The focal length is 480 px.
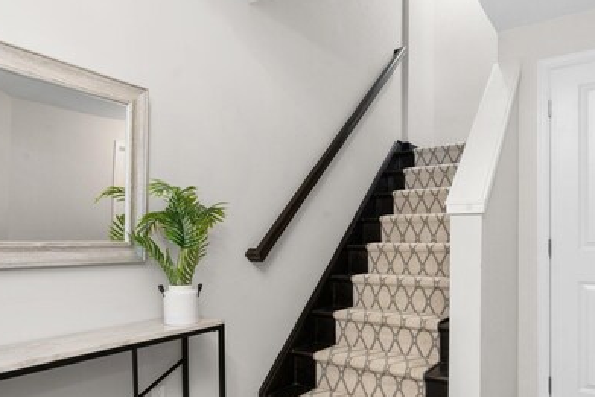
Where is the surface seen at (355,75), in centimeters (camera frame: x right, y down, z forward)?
(42, -87, 356)

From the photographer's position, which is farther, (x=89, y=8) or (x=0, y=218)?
(x=89, y=8)

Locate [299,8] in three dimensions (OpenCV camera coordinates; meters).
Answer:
(0.01, -1.12, 2.97)

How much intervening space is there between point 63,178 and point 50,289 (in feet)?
1.28

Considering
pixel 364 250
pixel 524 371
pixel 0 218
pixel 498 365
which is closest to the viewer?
pixel 0 218

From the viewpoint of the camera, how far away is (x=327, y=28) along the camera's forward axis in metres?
3.27

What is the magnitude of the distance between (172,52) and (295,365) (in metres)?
1.75

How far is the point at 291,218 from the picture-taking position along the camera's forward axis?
105 inches

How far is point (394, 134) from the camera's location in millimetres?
4158

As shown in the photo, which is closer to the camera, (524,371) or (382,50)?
(524,371)

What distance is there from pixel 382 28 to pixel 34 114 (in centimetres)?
305

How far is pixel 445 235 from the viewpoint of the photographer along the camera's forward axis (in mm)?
3098

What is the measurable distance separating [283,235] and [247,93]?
2.60ft

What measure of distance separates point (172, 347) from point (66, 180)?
2.76ft

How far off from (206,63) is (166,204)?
2.30ft

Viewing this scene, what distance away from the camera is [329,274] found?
3.07 meters

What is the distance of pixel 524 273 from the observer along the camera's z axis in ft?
8.87

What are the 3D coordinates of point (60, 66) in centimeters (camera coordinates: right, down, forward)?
(-82, -45, 170)

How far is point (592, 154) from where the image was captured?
8.43 ft

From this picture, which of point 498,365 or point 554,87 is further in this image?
point 554,87

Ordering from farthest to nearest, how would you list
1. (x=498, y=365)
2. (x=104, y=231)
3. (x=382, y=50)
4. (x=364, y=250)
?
(x=382, y=50), (x=364, y=250), (x=498, y=365), (x=104, y=231)

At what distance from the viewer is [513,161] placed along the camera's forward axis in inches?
102

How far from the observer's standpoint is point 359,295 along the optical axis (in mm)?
2970
